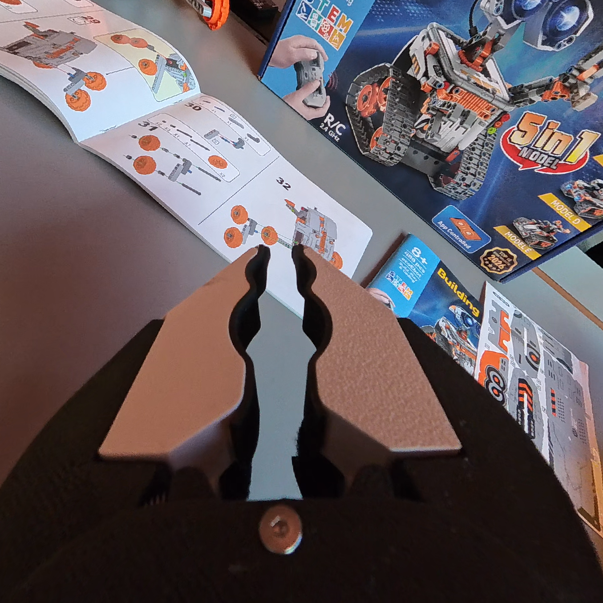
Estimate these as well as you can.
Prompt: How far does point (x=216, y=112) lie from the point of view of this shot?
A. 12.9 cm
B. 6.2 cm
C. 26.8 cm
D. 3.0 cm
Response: C. 26.8 cm

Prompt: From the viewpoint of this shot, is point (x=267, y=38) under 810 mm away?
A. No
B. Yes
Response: B. Yes

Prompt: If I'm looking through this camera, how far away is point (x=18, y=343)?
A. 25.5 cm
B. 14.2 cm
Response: B. 14.2 cm

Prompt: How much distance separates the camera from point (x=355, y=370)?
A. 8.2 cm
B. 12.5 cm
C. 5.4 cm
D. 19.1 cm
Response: A. 8.2 cm

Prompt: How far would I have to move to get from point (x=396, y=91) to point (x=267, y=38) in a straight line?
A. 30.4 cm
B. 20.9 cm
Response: B. 20.9 cm

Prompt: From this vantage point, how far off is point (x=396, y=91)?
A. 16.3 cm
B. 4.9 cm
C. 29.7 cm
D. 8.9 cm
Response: C. 29.7 cm

